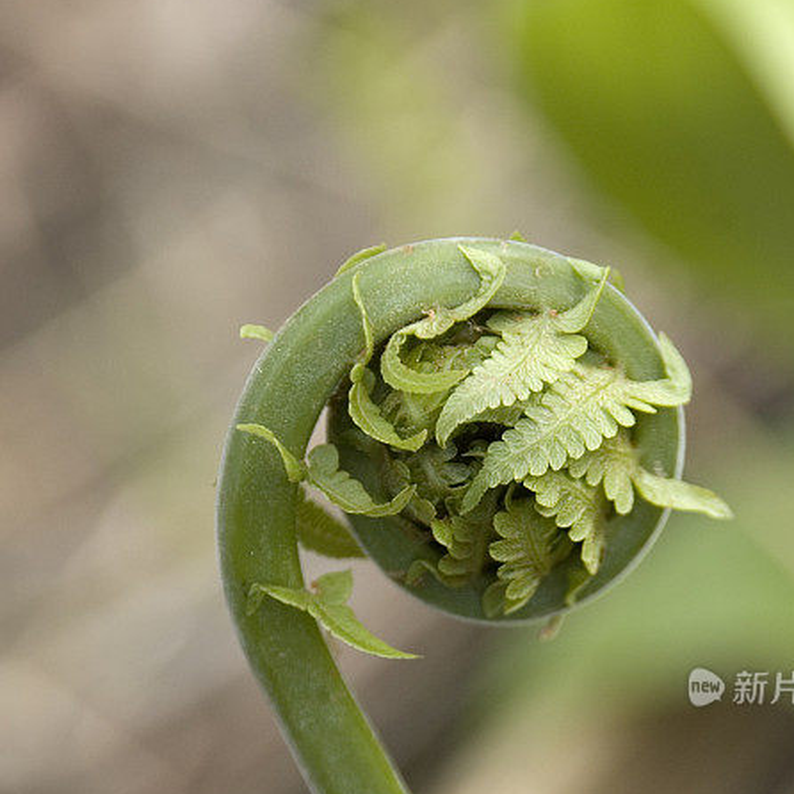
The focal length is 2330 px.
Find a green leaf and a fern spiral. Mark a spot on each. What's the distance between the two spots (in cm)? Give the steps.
Green leaf: at (568, 424), depth ≈ 15.7 cm
Fern spiral: at (483, 431), depth ≈ 16.0 cm
Difference across the image ≈ 0.6 cm
Depth difference = 16.0 − 15.7 = 0.3 cm
Straight-line distance = √(difference across the image² + depth difference²) = √(0.6² + 0.3²) = 0.7 cm
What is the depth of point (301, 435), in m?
0.154
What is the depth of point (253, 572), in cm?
15.6
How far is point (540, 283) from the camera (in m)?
0.159
